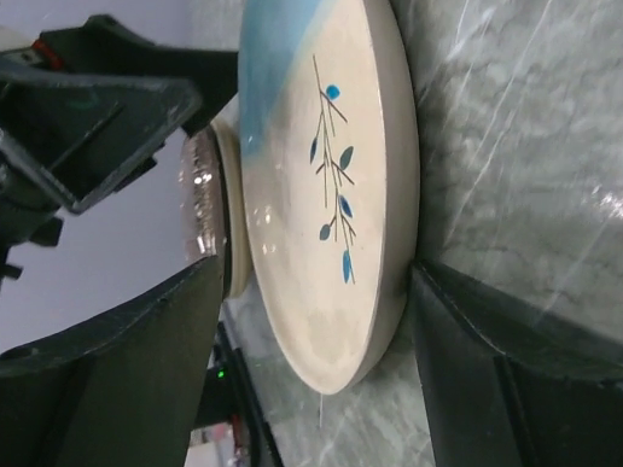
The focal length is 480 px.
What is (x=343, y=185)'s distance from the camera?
18.1cm

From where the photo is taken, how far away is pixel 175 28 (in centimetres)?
64.3

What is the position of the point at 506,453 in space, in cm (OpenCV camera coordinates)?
(2.7, 3.0, 6.6)

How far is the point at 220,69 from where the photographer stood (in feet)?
0.991

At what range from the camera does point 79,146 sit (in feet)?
0.759

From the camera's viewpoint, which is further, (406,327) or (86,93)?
(86,93)

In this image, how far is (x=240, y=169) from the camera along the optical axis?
0.332m

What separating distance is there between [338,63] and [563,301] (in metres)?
0.116

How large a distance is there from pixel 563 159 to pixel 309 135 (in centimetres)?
13.1

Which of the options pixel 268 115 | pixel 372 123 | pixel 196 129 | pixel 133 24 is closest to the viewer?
pixel 372 123

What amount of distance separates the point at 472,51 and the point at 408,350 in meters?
0.099

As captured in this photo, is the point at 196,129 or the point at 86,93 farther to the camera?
the point at 196,129

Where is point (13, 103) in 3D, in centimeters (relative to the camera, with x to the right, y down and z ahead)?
(-14.3, -6.3, 22.7)

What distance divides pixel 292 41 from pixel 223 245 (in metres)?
0.173

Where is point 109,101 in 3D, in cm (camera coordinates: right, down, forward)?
(-9.5, -6.2, 22.3)

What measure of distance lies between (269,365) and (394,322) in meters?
0.250

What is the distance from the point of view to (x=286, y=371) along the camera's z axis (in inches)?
13.23

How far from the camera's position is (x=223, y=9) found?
40.6cm

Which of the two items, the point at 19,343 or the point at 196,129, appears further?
the point at 19,343

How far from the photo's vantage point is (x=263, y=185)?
27.9 cm

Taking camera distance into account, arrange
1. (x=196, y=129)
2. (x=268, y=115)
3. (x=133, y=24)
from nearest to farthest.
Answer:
(x=268, y=115) → (x=196, y=129) → (x=133, y=24)

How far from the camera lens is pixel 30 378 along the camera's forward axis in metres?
0.058

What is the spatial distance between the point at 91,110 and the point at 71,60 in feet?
0.285
